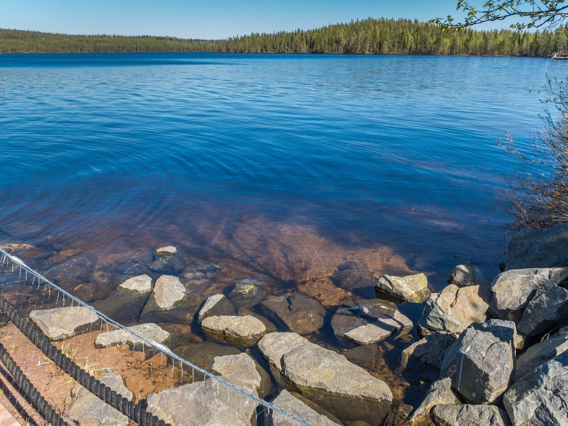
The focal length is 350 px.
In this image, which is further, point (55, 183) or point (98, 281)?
point (55, 183)

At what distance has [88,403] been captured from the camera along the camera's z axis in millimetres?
4398

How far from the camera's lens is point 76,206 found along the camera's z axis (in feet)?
40.3

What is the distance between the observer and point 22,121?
24.2 metres

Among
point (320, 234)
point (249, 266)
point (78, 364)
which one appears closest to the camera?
point (78, 364)

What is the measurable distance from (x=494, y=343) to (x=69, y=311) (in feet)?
23.0

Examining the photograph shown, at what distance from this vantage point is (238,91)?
42.6 meters

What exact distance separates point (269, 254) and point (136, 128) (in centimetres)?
1833

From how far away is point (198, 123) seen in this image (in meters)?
25.7

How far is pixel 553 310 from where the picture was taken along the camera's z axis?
549 cm

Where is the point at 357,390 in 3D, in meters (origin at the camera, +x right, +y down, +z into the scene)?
(1.08, 2.61, 5.20)

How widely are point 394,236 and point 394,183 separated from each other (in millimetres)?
5390

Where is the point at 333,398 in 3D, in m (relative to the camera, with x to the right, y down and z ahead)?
(0.73, 2.74, 5.23)

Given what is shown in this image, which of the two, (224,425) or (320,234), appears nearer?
(224,425)

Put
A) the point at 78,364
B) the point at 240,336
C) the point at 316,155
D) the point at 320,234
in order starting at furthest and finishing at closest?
1. the point at 316,155
2. the point at 320,234
3. the point at 240,336
4. the point at 78,364

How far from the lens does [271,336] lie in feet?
20.6

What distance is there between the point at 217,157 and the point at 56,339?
1369 centimetres

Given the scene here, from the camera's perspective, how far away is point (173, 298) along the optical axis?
7.43 meters

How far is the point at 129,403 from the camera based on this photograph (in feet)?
12.7

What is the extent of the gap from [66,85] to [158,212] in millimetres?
42683

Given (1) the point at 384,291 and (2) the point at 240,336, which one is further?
(1) the point at 384,291

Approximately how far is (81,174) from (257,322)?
41.5 feet

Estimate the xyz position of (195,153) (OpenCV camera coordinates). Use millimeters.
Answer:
(-4775, -3201, 19109)
